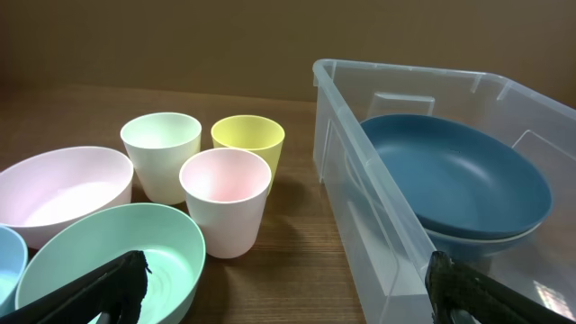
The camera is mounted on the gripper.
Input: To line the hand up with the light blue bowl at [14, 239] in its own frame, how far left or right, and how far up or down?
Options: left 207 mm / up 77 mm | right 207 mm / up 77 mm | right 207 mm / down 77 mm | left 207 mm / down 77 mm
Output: left 207 mm / down 77 mm
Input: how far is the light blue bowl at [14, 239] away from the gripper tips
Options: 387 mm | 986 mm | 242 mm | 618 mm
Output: 242 mm
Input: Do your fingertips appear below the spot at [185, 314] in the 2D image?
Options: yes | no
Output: no
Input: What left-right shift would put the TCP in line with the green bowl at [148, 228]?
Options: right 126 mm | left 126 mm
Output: left 126 mm
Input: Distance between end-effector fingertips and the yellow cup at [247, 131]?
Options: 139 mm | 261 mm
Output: 261 mm
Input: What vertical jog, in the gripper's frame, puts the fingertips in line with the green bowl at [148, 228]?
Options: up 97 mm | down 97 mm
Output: down 97 mm
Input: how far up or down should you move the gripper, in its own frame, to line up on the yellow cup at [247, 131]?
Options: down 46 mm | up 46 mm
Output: down 46 mm
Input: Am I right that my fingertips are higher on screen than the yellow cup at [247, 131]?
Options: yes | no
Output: no
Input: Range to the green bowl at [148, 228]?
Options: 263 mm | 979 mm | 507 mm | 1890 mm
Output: 263 mm
